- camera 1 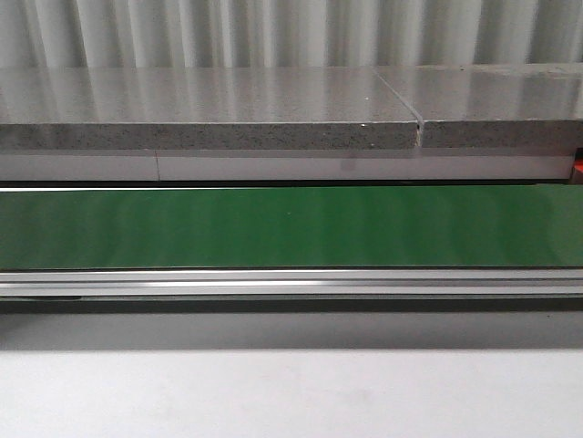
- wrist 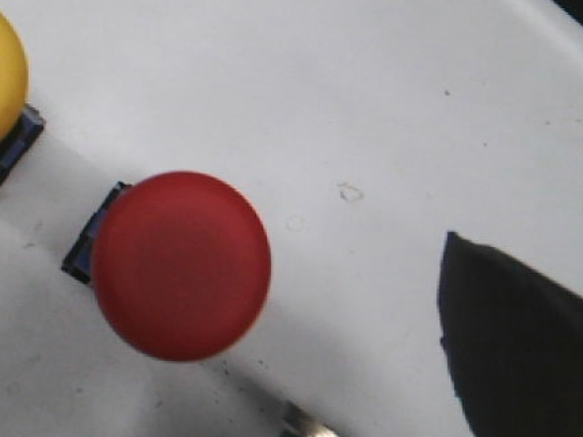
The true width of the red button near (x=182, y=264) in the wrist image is 3.8 cm.
